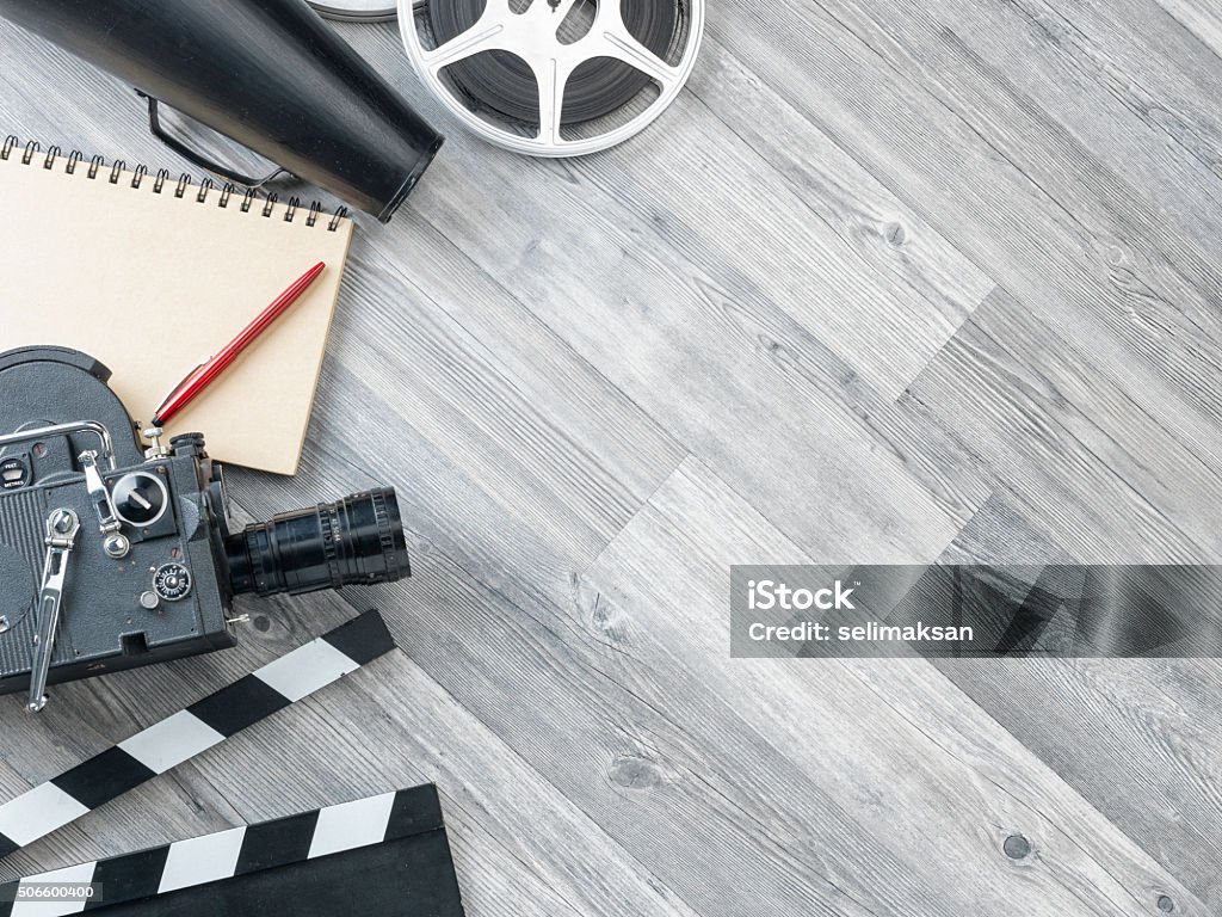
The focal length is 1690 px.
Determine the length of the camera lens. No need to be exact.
11 cm
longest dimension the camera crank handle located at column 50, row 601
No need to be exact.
12 cm
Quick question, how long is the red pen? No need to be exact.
15 cm
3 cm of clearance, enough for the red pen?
Yes
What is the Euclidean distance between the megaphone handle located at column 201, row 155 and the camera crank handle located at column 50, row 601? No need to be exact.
32 cm
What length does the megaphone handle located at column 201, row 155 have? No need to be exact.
10 cm
